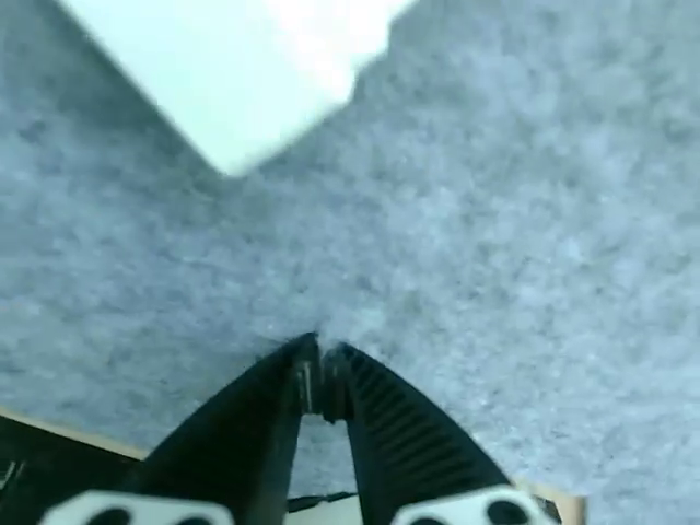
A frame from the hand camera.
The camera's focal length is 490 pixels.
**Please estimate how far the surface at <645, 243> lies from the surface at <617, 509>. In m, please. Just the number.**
0.110

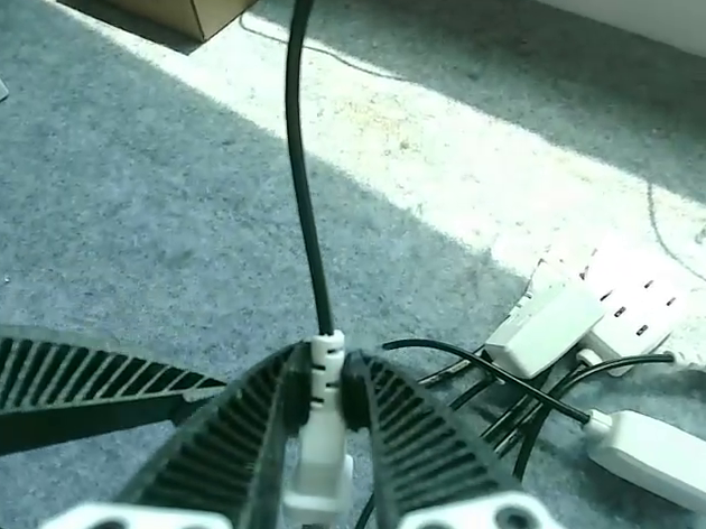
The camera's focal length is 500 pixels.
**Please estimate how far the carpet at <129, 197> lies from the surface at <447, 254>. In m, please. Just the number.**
0.190

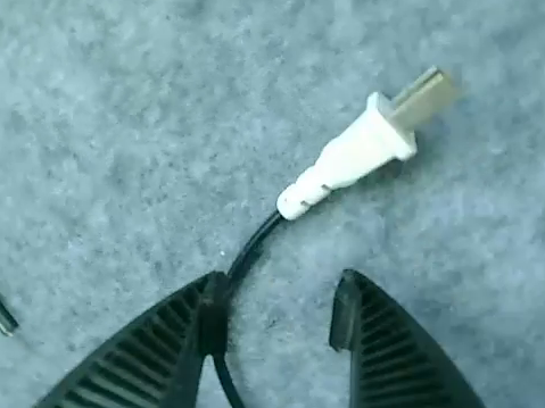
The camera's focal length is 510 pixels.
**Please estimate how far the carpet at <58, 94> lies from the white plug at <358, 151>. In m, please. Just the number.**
0.089

